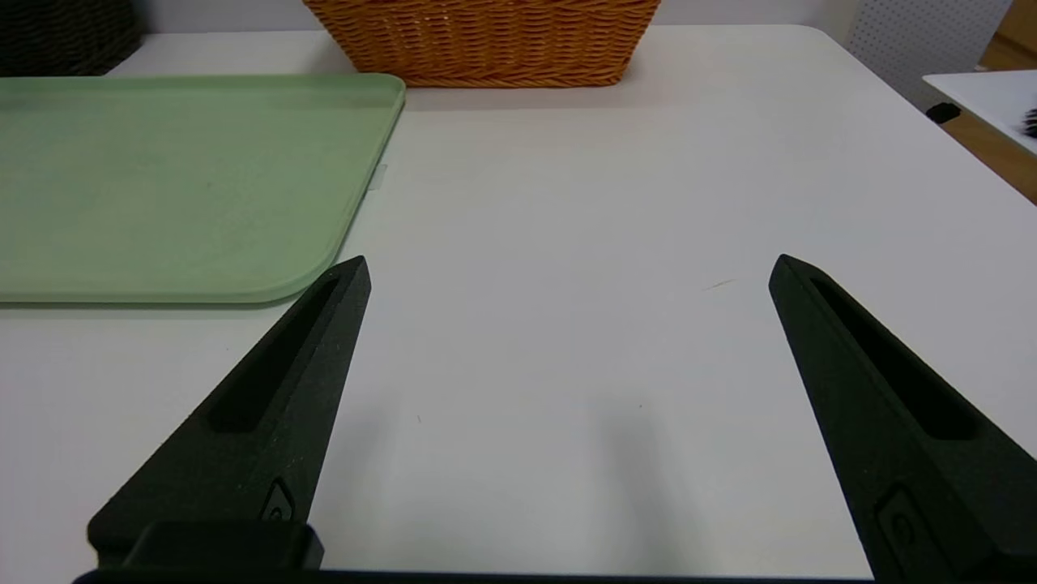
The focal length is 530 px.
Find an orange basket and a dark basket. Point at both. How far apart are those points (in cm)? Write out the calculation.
Orange basket: pixel (448, 43), depth: about 40.9 cm
Dark basket: pixel (66, 37), depth: about 44.2 cm
Offset in the image plane: about 32.7 cm
Depth offset = 44.2 - 40.9 = 3.3 cm
Distance = sqrt(offset in the image plane^2 + depth offset^2) = sqrt(32.7^2 + 3.3^2) = 32.9 cm
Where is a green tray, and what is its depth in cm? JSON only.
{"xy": [185, 179], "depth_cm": 34.0}
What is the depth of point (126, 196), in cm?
32.6
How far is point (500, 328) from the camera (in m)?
0.241
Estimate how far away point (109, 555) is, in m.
0.063
